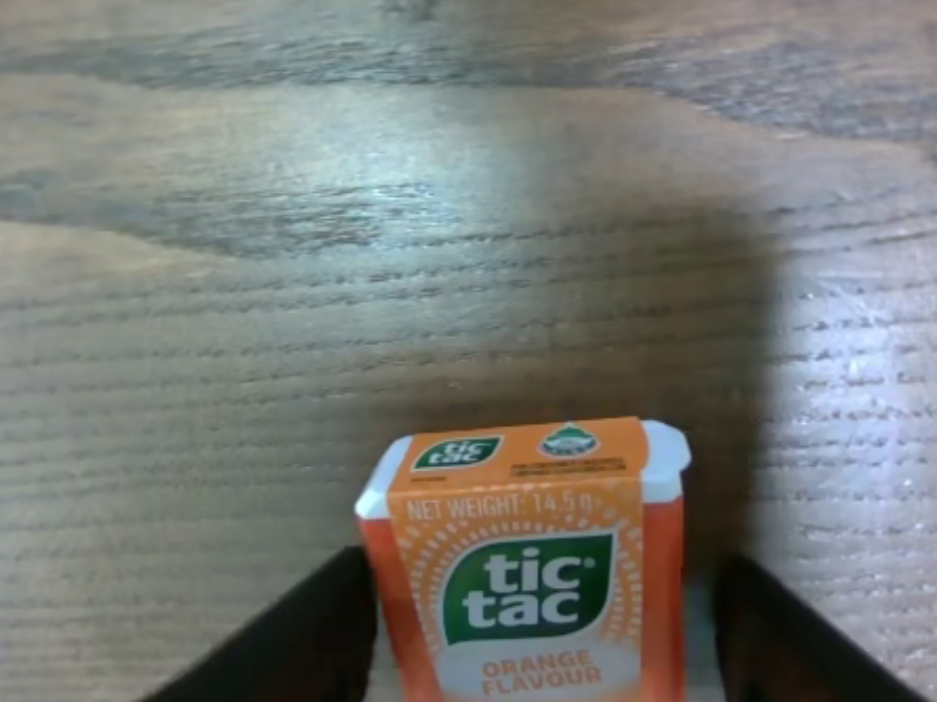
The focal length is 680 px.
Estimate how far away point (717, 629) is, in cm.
8.9
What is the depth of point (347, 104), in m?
0.079
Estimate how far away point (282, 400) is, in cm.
9.1
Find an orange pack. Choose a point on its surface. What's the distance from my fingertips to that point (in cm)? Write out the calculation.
Where the fingertips would meet: pixel (533, 594), depth ≈ 9.6 cm
Orange pack: pixel (519, 518), depth ≈ 7.6 cm
Ahead = object depth - fingertip depth = 7.6 - 9.6 = -2.0 cm
Right of the fingertips ≈ -0.2 cm
Down from the fingertips ≈ -1.6 cm
Distance = √(ahead² + right² + down²) = √((-2.0)² + (-0.2)² + (-1.6)²) = 2.6 cm
